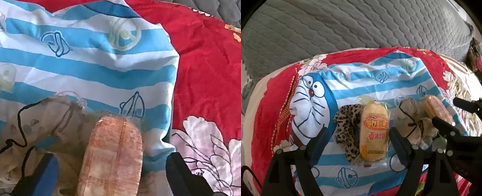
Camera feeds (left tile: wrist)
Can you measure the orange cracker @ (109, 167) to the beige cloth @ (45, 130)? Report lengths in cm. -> 5.3 centimeters.
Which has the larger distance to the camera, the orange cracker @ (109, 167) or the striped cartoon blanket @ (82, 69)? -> The striped cartoon blanket.
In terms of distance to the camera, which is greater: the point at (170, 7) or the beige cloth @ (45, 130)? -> The point at (170, 7).
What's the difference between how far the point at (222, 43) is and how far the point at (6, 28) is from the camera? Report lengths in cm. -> 7.9 centimeters.
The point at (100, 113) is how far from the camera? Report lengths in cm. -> 18.9 centimeters.
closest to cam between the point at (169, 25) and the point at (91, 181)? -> The point at (91, 181).
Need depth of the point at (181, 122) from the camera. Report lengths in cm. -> 21.0 centimeters.
